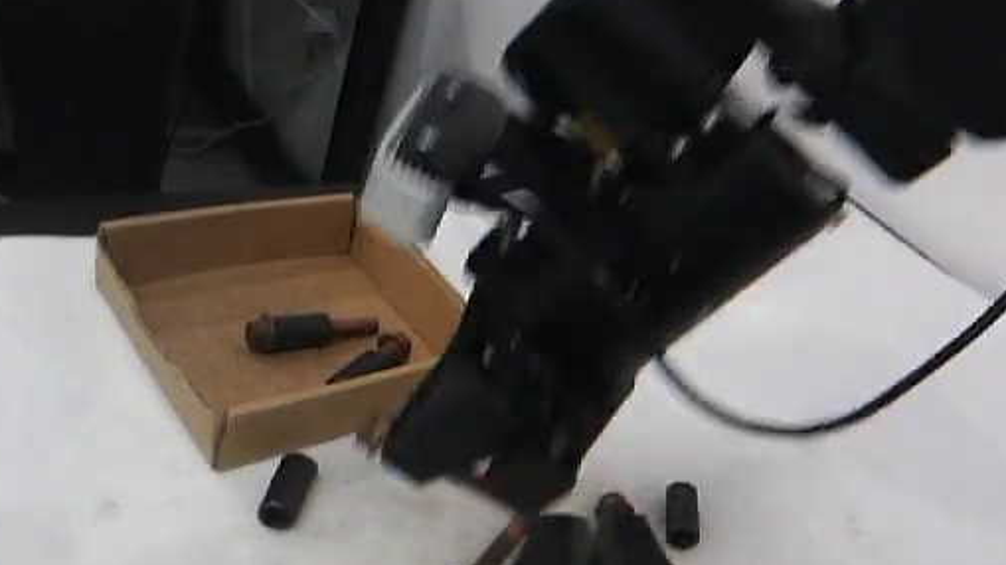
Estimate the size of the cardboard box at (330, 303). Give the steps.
Actual span ≈ 16.6 cm
Edge pixels: (140, 353), (438, 275)
Span in the image = √((438 − 140)² + (353 − 275)²) = 308 px
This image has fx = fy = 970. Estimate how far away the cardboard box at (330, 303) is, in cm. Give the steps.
Distance = focal length × actual span / span in the image = 970 × 16.6 / 308 = 52.3 cm
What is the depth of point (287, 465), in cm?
44.5
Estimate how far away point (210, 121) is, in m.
2.025
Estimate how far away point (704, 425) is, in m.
0.594
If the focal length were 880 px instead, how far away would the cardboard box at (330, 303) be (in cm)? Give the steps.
Distance = focal length × actual span / span in the image = 880 × 16.6 / 308 = 47.4 cm
